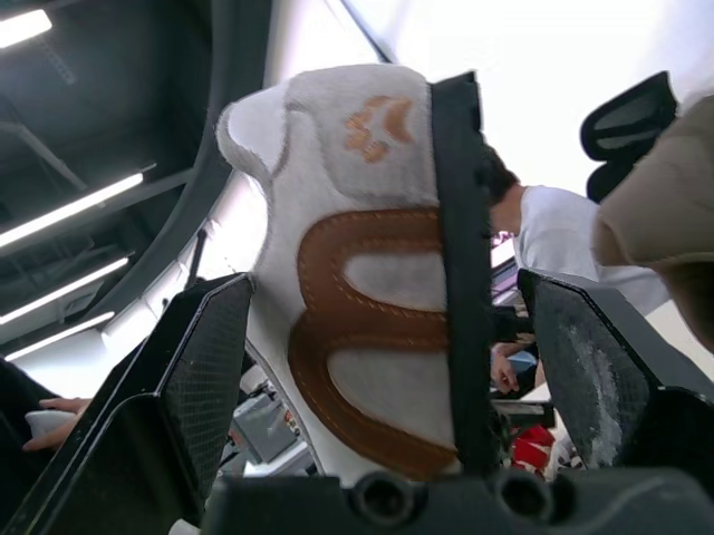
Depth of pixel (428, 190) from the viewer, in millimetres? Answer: 95 mm
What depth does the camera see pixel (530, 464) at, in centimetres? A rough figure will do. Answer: 48 cm
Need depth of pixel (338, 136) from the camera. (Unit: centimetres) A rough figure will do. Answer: 10 cm
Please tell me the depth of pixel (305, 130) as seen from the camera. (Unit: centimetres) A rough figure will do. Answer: 11 cm
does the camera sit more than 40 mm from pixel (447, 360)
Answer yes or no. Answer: yes
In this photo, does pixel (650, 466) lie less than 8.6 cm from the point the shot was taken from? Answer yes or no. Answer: yes
